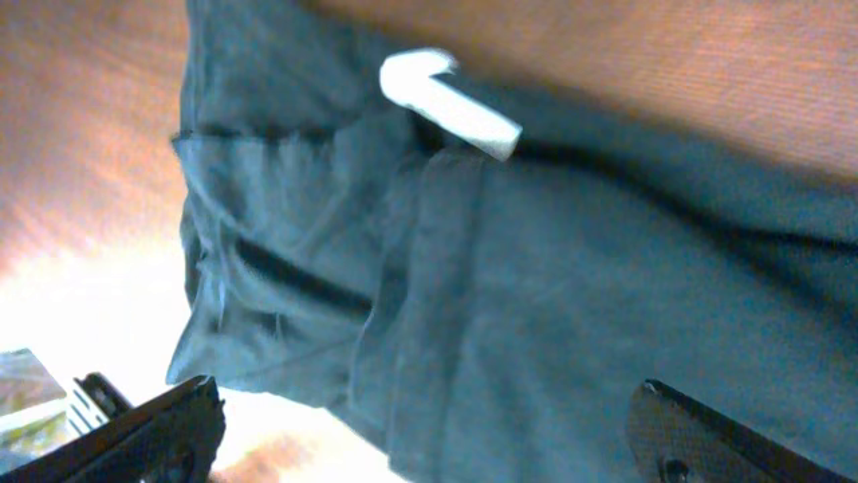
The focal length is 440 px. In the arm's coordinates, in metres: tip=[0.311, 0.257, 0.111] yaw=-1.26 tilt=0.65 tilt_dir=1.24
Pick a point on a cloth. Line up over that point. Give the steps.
Cloth: at (448, 293)
Going straight down, the gripper lands at: (553, 312)
Gap right in the picture ~ -0.045 m
Gap up in the picture ~ 0.005 m
Picture right, in the arm's axes = (cos(yaw), sin(yaw)) = (cos(-1.26), sin(-1.26)) = (0.306, -0.952)
Picture up, in the arm's axes = (-sin(yaw), cos(yaw)) = (0.952, 0.306)
Move = gap right * picture right + gap up * picture up = -0.045 * (0.306, -0.952) + 0.005 * (0.952, 0.306) = (-0.009, 0.044) m
New position = tip + move = (0.311, 0.257) + (-0.009, 0.044) = (0.302, 0.301) m
Length of the move = sqrt((-0.009)**2 + 0.044**2) = 0.045 m
Lined up to begin with (within 0.02 m)? 0.045 >= 0.02, so no
